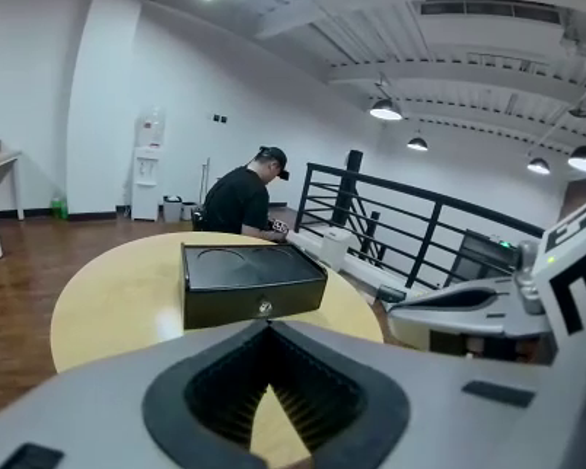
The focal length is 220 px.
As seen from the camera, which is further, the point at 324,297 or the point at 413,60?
the point at 413,60

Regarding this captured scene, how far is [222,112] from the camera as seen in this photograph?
2.63m

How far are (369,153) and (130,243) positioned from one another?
6303 millimetres

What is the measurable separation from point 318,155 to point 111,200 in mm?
3632

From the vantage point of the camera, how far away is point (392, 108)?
273.3cm

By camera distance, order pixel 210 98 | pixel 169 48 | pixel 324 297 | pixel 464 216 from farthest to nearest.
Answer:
pixel 464 216
pixel 210 98
pixel 169 48
pixel 324 297

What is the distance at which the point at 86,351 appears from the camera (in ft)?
0.65

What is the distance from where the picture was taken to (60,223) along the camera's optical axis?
1538 millimetres

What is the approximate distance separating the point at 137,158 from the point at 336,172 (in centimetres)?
215.6

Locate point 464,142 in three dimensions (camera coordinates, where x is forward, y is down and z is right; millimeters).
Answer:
(4524, -2161, 4295)

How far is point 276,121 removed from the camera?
3287 mm

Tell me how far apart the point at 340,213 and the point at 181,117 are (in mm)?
2462

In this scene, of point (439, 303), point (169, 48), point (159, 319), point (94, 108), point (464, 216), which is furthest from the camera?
point (464, 216)

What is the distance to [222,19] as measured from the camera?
198.5 centimetres

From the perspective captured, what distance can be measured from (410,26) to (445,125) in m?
3.66

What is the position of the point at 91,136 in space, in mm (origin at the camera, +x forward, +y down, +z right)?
(1537, -960, -2008)

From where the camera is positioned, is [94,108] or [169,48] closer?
[94,108]

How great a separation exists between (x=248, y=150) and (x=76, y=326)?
328.7 cm

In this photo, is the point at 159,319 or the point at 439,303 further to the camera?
the point at 159,319

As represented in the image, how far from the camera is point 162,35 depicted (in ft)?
5.43

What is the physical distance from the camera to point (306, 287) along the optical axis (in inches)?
14.72

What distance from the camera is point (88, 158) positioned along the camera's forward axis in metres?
1.60

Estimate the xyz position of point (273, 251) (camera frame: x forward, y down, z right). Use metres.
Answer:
(0.447, 0.035, -0.040)
